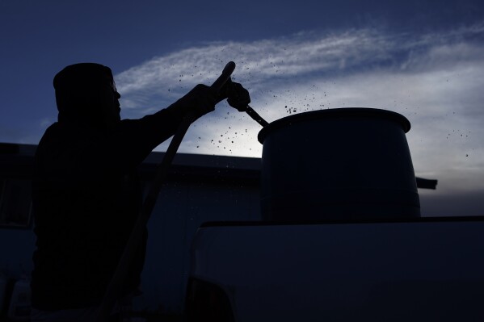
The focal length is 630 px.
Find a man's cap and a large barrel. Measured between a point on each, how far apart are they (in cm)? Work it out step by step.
Man's cap: at (82, 76), depth ≈ 237.4 cm
Large barrel: at (338, 167), depth ≈ 238.2 cm
Gap in the image plane ≈ 102.8 cm
Depth gap = 238.2 - 237.4 = 0.8 cm
Total distance = √(gap in the image plane² + depth gap²) = √(102.8² + 0.8²) = 102.8 cm
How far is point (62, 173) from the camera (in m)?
2.075
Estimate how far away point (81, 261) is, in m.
2.101
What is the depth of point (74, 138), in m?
2.136
